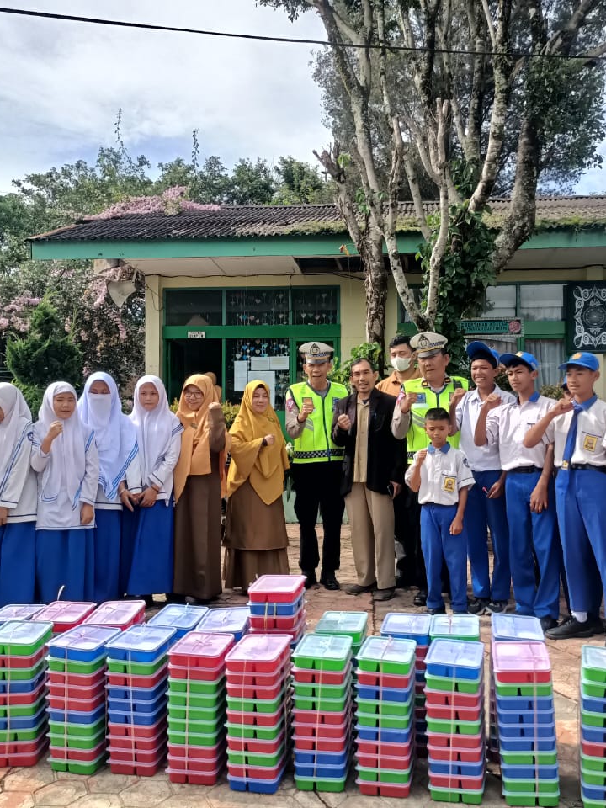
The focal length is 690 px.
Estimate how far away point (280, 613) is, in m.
3.12
